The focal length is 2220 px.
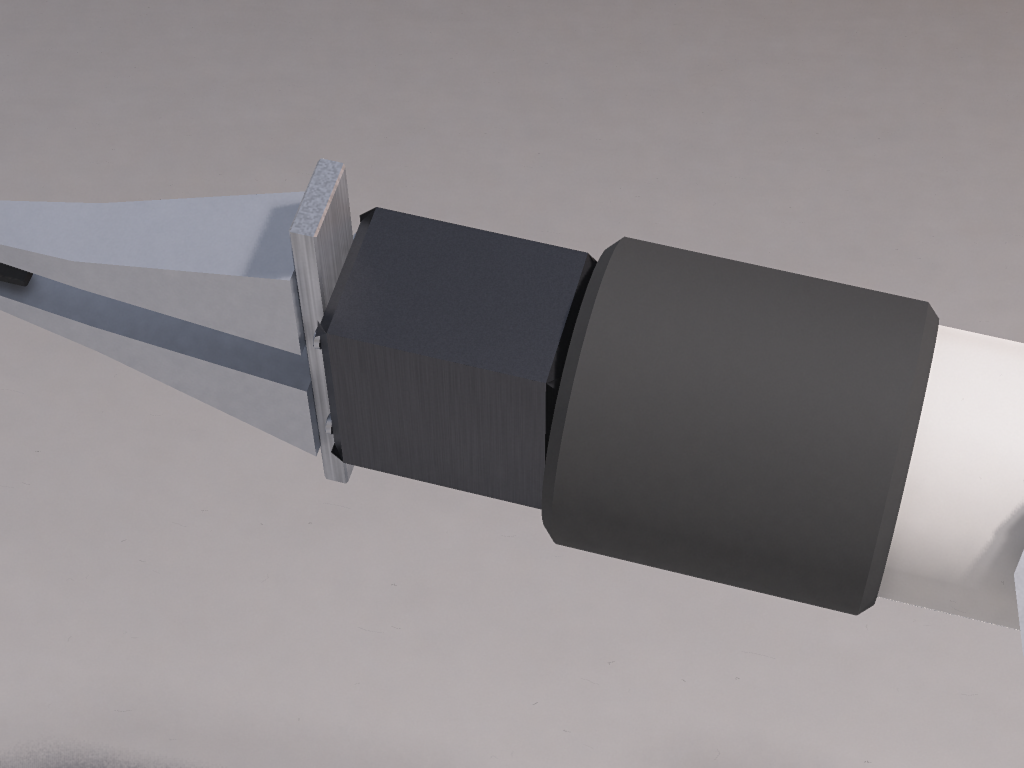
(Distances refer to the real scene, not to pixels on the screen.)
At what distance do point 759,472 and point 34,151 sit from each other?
121.4cm

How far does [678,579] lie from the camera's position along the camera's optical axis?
907 mm

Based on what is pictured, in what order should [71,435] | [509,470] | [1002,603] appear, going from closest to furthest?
[1002,603] < [509,470] < [71,435]

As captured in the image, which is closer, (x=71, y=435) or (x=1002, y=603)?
(x=1002, y=603)

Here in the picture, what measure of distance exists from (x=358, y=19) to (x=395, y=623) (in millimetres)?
1378

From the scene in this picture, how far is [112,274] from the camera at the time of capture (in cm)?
48.4

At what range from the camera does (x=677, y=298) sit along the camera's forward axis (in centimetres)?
45.8

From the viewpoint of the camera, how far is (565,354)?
46.2 cm

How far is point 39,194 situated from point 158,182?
85 millimetres

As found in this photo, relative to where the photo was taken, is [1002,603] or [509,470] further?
[509,470]

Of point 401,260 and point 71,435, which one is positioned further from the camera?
point 71,435

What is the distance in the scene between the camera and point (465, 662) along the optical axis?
2.715ft

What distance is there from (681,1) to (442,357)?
1.926 m

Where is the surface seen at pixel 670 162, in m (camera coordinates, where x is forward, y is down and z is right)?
(1.622, -0.162, 0.116)

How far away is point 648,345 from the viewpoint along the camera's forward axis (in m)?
0.452

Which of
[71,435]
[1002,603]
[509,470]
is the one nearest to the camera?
[1002,603]

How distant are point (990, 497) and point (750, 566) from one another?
0.051 m

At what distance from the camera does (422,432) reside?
486 mm

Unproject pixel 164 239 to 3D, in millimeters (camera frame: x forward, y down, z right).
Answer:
(480, -31, -75)

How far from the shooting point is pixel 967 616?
46.4 cm

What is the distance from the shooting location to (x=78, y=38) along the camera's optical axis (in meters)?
2.006

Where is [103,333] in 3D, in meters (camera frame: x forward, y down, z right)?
(0.506, -0.012, -0.093)

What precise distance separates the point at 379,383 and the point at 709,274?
2.91 inches
